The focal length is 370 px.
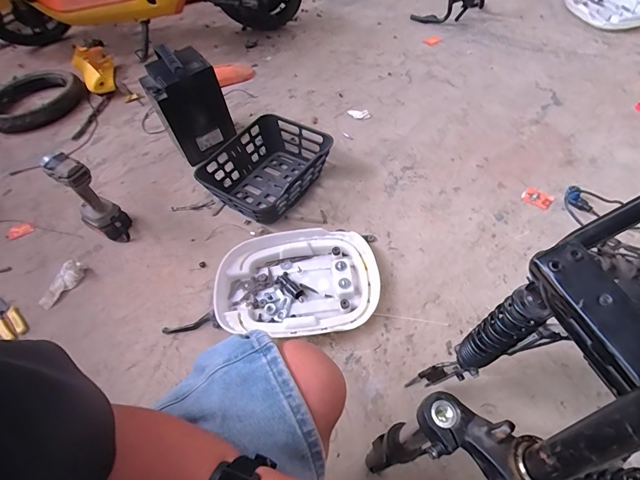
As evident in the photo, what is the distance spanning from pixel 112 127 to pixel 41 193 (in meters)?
0.312

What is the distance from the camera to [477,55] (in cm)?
153.0

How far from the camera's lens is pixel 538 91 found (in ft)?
4.309

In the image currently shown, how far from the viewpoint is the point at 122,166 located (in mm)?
1146

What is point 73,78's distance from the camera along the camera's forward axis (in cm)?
131.5

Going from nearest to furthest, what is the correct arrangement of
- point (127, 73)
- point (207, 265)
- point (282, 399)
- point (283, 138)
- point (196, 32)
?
point (282, 399)
point (207, 265)
point (283, 138)
point (127, 73)
point (196, 32)

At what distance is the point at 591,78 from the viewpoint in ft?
4.478

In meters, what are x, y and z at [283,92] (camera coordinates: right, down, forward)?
(-0.137, -0.554, 1.390)

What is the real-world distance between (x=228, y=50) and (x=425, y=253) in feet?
4.048

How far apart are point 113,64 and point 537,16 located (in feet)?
6.141

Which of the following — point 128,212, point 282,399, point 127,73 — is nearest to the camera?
point 282,399

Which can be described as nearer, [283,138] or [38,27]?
[283,138]

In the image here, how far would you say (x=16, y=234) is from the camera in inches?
40.45

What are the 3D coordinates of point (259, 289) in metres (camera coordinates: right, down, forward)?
(-0.142, 0.116, 0.859)

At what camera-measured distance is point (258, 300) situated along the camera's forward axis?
83.7cm

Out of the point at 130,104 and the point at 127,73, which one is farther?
the point at 127,73

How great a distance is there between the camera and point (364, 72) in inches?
58.10

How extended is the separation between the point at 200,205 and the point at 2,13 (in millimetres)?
1059

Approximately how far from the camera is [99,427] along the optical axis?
0.951 feet

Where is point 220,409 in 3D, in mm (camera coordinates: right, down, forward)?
(-99, 168, 366)

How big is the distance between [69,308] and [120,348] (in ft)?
0.605

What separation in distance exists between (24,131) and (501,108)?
1.611 metres

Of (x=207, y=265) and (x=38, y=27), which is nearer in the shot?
(x=207, y=265)
